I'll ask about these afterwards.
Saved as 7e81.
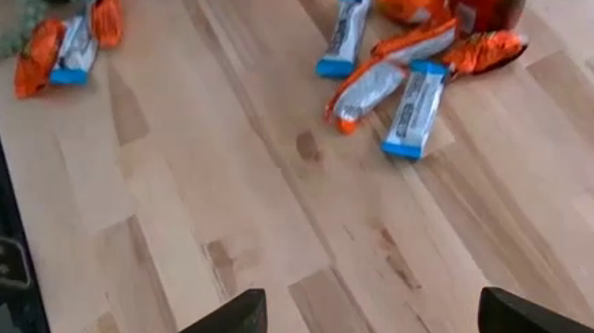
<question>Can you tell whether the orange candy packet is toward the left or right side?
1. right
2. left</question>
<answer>1.</answer>
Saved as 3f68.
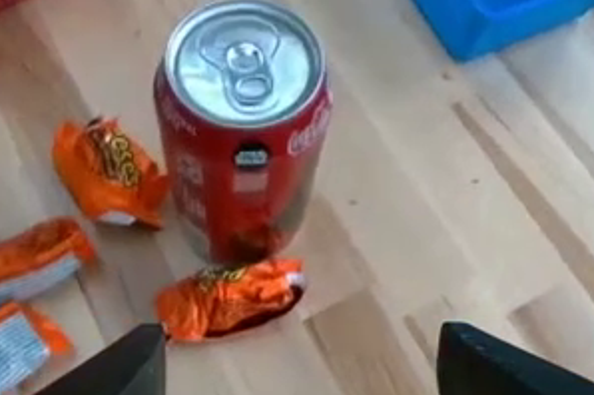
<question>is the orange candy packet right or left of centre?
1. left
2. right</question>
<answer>1.</answer>
